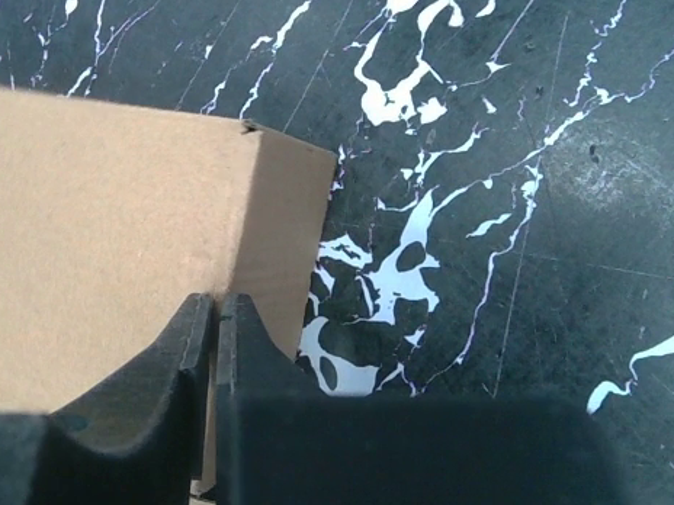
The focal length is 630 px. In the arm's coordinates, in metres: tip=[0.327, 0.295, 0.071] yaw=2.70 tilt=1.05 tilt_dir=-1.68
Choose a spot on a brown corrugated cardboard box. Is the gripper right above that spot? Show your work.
Brown corrugated cardboard box: at (28, 221)
Where the gripper would land: (291, 305)
Gap right in the image ≈ -0.063 m
Gap up in the image ≈ 0.026 m
Image right, in the arm's axes = (cos(yaw), sin(yaw)) = (cos(2.70), sin(2.70)) = (-0.904, 0.427)
Image up, in the arm's axes = (-sin(yaw), cos(yaw)) = (-0.427, -0.904)
Move = gap right × image right + gap up × image up = -0.063 × (-0.904, 0.427) + 0.026 × (-0.427, -0.904) = (0.046, -0.050) m
Target = tip + move = (0.327, 0.295) + (0.046, -0.050) = (0.373, 0.245) m
Length of the move = √(0.046² + (-0.050)²) = 0.068 m
Lined up (within 0.02 m)? 0.068 ≥ 0.02, so no
